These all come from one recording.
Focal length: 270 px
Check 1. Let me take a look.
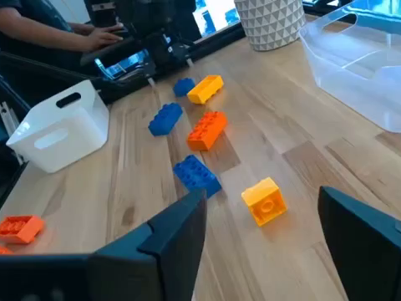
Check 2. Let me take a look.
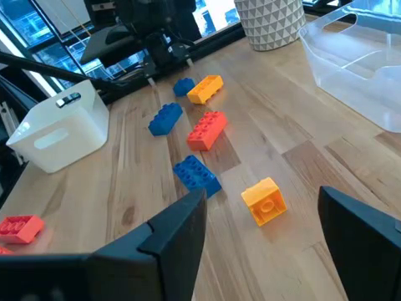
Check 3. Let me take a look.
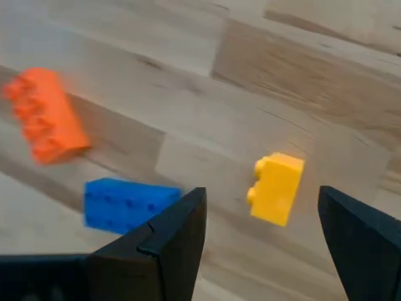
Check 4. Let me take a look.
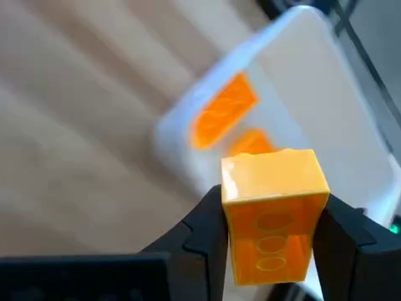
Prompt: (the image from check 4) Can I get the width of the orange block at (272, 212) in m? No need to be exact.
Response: Close to 0.03 m.

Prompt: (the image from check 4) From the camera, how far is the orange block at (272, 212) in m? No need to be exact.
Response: About 0.08 m from the camera.

